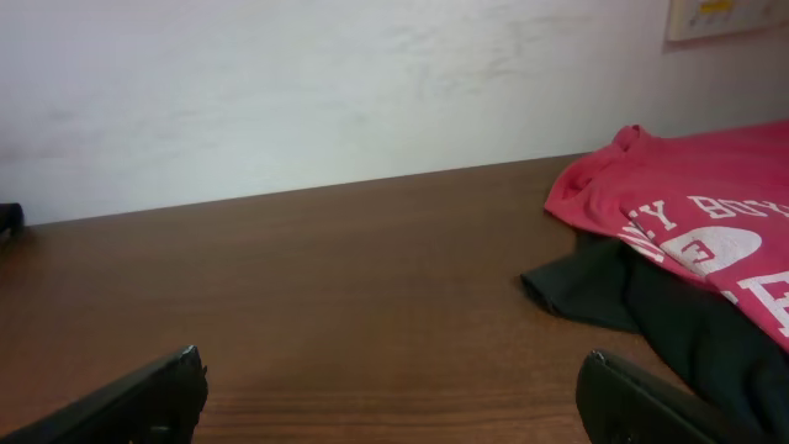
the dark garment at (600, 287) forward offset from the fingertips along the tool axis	21.1 cm
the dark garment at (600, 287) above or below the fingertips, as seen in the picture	above
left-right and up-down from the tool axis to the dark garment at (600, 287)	17.5 cm to the right, 11.9 cm down
